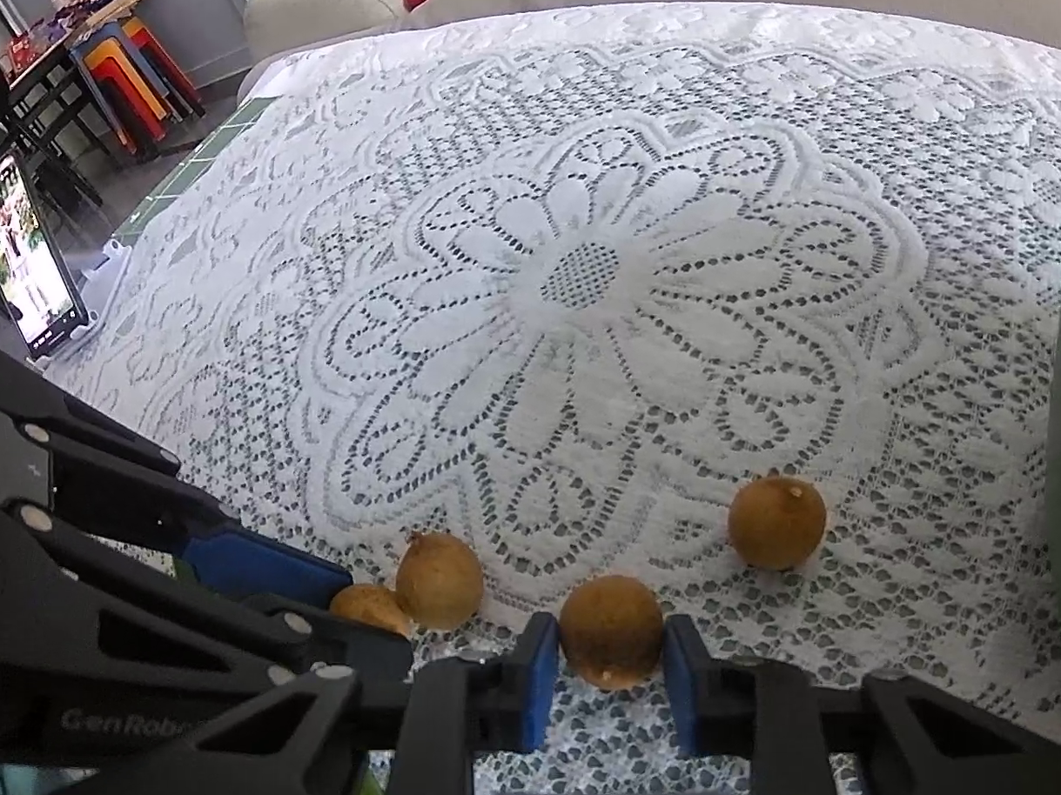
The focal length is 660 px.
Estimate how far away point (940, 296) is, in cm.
20.5
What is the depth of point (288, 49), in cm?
66.6
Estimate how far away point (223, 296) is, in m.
0.328
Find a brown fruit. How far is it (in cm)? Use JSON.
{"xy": [610, 617], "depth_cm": 14.3}
